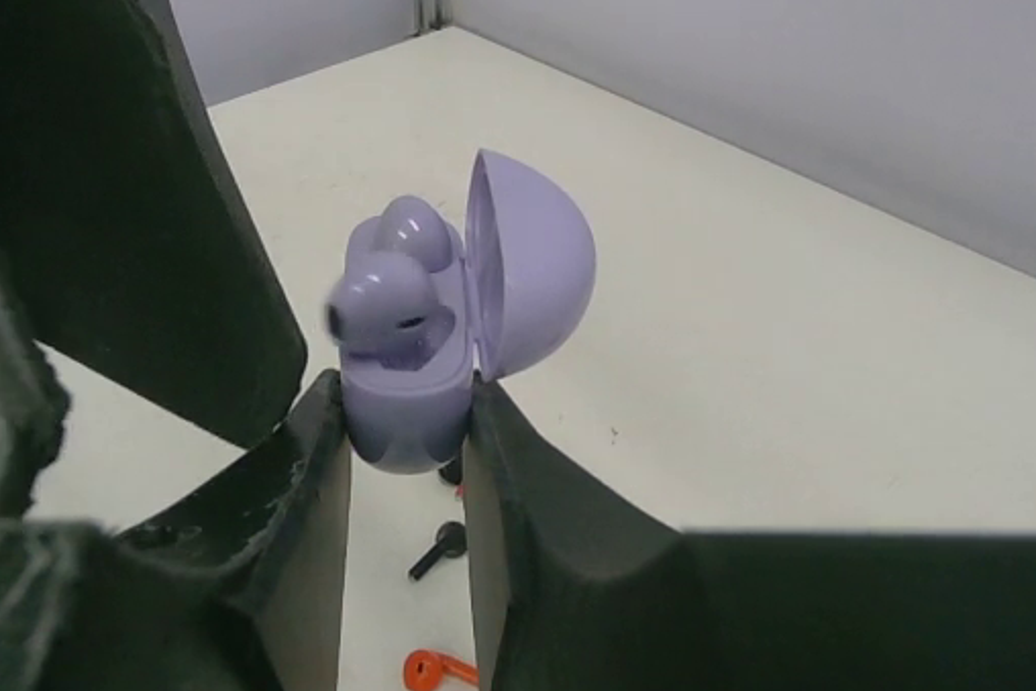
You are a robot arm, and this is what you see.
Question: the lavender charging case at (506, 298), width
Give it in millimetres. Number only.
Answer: 46

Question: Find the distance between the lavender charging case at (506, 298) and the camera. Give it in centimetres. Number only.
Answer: 10.6

